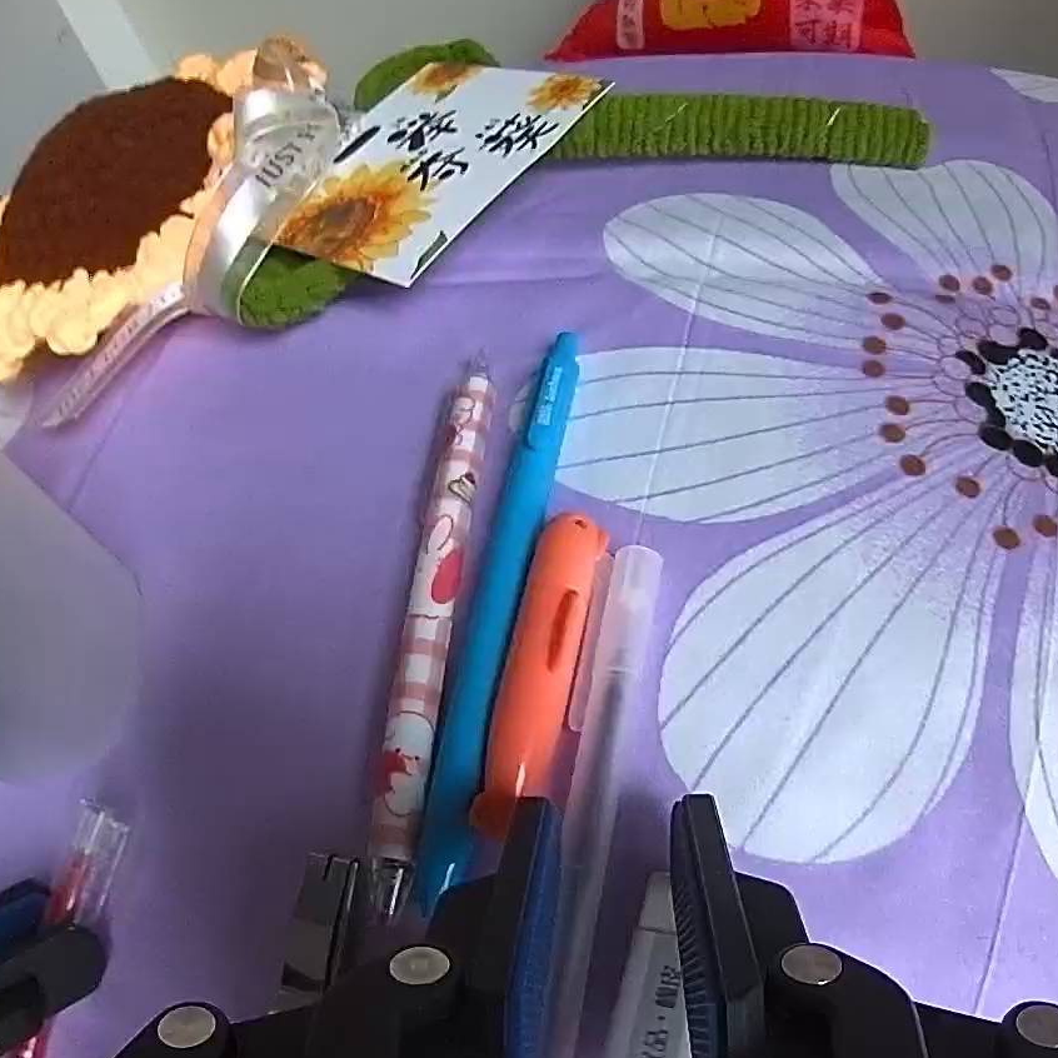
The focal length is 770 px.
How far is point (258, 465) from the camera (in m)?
0.20
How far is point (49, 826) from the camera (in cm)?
15.8
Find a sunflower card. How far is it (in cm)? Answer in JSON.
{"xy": [454, 134], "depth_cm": 22.0}
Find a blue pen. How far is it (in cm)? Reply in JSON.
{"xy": [448, 839], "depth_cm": 13.6}
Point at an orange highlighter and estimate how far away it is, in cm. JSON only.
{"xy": [538, 675], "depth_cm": 14.3}
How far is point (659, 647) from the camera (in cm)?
15.4
